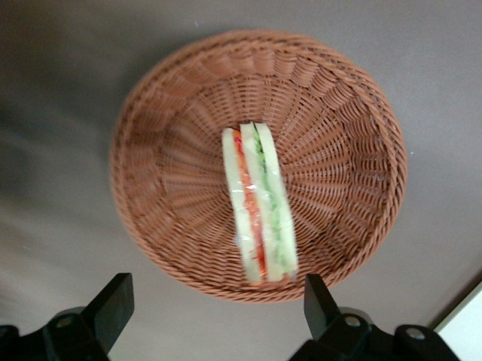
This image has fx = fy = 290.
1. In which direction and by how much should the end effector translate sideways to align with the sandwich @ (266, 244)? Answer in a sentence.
It comes to 3.3 centimetres to the right.
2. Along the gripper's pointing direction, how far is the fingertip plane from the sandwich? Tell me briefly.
About 8.7 centimetres.
